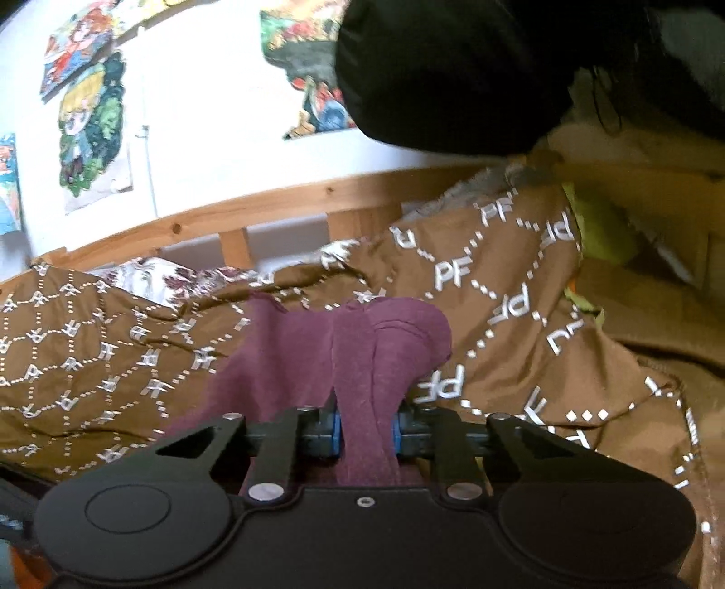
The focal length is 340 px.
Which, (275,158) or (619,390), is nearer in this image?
(619,390)

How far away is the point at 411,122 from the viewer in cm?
28.1

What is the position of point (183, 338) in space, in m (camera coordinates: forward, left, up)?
(0.365, 0.224, -0.030)

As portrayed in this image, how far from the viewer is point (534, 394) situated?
0.167 m

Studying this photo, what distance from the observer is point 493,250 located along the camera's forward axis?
27.7cm

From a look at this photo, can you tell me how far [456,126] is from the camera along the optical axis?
10.76 inches

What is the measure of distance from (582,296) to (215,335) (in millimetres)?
366

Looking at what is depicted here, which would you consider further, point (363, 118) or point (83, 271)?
point (83, 271)

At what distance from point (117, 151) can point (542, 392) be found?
0.850 meters

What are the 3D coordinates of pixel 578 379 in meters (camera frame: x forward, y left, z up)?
(0.155, -0.112, -0.036)

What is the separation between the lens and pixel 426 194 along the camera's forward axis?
1.692 feet

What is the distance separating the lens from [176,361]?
35.0cm

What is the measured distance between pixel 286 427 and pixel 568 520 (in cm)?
7.2

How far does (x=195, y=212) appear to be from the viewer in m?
0.526

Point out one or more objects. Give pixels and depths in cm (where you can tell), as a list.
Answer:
- wooden bed rail (253, 203): 52.2 cm
- garment (384, 358)

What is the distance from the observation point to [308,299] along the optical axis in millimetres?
367

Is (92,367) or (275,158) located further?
(275,158)

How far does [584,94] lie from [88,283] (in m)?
0.765
